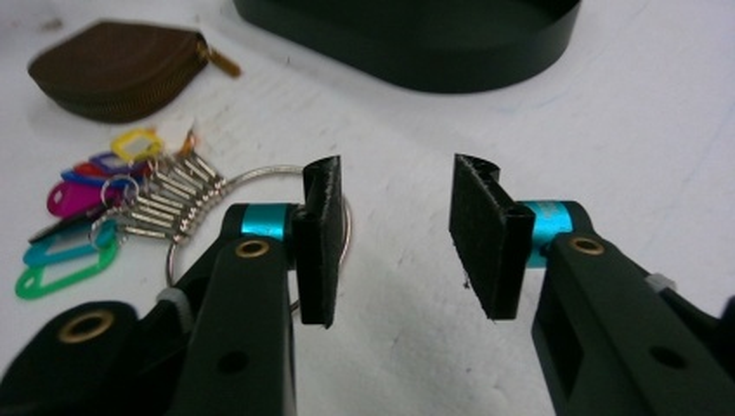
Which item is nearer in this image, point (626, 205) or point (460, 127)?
point (626, 205)

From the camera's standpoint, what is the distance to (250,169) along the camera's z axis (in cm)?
20.7

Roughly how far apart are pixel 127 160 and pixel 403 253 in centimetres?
16.6

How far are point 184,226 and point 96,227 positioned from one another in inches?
1.79

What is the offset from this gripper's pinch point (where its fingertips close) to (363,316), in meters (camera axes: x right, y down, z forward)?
(-0.010, 0.036, 0.036)

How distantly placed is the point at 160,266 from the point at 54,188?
103 millimetres

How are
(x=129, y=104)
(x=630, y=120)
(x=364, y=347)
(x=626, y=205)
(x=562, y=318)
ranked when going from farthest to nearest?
(x=129, y=104)
(x=630, y=120)
(x=626, y=205)
(x=364, y=347)
(x=562, y=318)

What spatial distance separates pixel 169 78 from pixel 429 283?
0.699 ft

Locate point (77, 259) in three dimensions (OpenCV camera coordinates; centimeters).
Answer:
(-14.3, 2.6, 18.4)

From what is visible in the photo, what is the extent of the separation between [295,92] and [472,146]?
0.394 feet

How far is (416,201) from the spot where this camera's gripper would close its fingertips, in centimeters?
6.9

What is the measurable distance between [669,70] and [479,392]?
0.211 m

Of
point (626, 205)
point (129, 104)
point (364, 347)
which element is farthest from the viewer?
point (129, 104)

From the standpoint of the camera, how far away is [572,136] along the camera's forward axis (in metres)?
0.191

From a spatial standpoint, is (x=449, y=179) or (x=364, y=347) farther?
(x=449, y=179)

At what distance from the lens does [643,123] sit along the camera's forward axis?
0.622ft

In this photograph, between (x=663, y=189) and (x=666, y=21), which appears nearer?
(x=663, y=189)

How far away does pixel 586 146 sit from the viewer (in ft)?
0.609

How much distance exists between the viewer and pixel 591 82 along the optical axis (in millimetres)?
214

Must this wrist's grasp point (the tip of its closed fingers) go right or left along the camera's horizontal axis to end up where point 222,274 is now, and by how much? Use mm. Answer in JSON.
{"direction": "left", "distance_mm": 35}

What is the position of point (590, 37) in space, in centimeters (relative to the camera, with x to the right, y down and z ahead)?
(14.3, -10.9, 24.0)

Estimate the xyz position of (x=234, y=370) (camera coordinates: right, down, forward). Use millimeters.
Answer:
(-19, 23, 53)

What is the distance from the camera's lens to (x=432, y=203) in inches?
6.96

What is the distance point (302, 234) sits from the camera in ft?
0.265

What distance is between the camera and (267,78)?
0.258 meters

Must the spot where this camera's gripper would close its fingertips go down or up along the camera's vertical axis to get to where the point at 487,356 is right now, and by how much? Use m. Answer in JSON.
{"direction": "down", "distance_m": 0.047}

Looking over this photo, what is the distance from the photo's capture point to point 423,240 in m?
0.166
